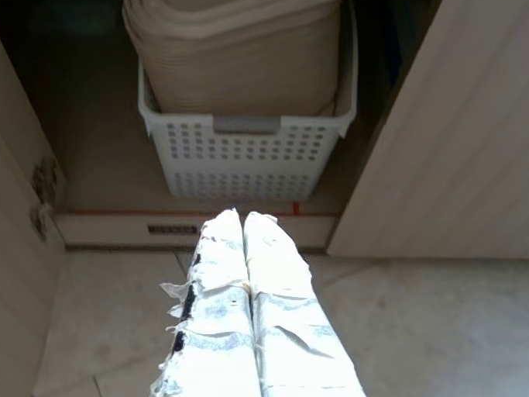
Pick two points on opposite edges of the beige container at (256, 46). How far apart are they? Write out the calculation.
True size ~ 22.9 cm
Endpoints: (135, 46), (338, 46)
Size in the image = 338 - 135 = 203 px
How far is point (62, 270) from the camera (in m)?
0.805
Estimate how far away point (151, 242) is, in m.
0.769
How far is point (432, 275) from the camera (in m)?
0.783
